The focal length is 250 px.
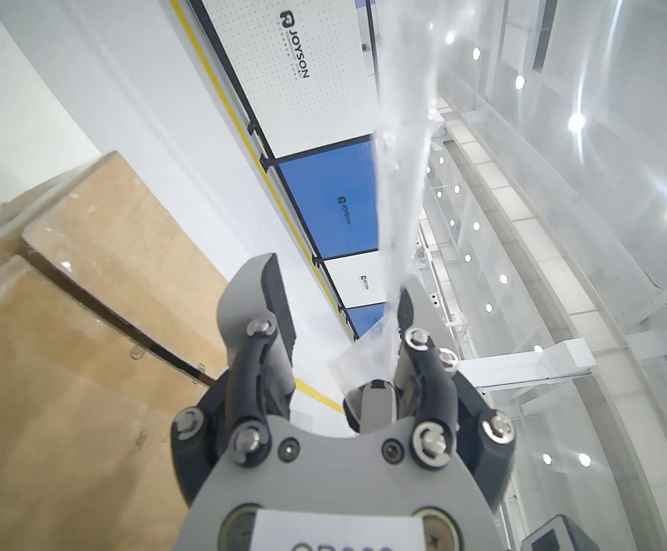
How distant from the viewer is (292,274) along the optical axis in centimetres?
258.9

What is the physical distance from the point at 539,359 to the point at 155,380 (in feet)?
20.24

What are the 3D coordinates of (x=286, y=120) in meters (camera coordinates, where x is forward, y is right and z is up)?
(2.049, -0.455, 1.303)

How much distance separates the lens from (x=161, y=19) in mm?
1223

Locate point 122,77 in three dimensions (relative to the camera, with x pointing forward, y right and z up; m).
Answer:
(0.983, -0.948, 0.856)

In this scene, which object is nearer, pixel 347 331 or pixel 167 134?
pixel 167 134

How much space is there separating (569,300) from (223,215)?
5.82 m

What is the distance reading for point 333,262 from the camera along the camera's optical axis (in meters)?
3.47

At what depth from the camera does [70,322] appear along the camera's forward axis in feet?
0.39

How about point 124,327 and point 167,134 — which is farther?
point 167,134

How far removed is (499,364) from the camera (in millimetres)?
4926

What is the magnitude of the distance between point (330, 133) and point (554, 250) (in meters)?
5.25

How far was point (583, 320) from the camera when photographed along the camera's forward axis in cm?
422.6

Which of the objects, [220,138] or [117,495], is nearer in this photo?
[117,495]

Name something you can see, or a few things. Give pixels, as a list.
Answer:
- clear plastic film (404, 157)

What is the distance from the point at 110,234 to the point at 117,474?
0.494 feet

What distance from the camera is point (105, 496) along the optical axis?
5.10 inches

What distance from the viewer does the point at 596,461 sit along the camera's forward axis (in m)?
3.70
